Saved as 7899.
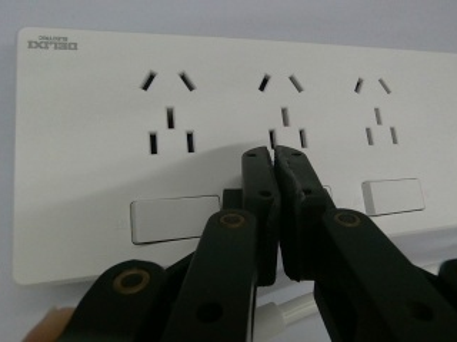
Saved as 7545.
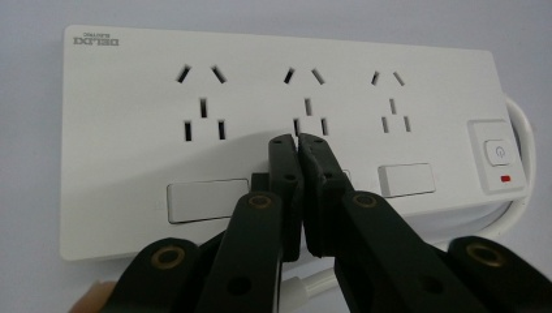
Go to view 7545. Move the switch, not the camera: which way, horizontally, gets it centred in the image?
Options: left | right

left

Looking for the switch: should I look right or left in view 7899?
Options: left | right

right

